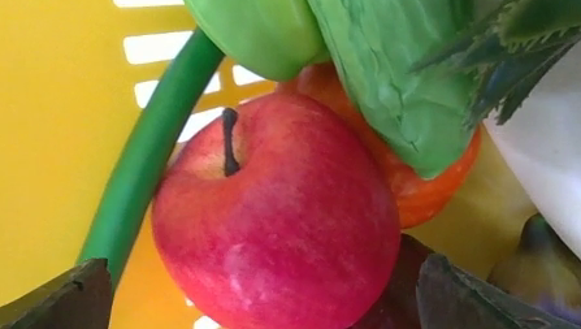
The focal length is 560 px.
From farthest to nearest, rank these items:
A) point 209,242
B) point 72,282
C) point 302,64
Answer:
point 302,64, point 209,242, point 72,282

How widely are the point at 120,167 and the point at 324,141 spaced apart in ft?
0.209

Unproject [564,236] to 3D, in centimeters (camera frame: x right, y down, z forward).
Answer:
(9.4, 2.5, 19.8)

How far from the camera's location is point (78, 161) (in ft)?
0.568

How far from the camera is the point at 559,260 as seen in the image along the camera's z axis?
208 mm

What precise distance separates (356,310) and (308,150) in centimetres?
5.0

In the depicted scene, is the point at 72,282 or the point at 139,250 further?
the point at 139,250

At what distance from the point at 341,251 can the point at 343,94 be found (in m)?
0.050

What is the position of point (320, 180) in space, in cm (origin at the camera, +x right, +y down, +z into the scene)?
(0.8, 0.4, 15.9)

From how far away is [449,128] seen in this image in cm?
16.0

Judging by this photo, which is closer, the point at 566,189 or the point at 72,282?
the point at 72,282

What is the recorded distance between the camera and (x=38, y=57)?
6.43 inches

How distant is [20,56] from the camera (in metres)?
0.159

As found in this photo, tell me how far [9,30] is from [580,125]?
0.166 metres

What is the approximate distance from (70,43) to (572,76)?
147 millimetres

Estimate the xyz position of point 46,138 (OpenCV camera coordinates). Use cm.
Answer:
(-7.3, -0.8, 16.5)

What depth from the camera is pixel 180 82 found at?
0.182 meters

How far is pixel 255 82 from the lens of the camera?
216mm

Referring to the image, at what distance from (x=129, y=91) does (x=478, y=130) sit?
124 mm

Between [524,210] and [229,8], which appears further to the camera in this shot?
[524,210]

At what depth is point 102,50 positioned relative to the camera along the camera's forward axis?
180 mm

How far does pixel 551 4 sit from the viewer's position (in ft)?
0.307

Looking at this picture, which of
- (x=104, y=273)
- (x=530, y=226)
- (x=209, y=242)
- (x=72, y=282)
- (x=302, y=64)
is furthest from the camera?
(x=530, y=226)
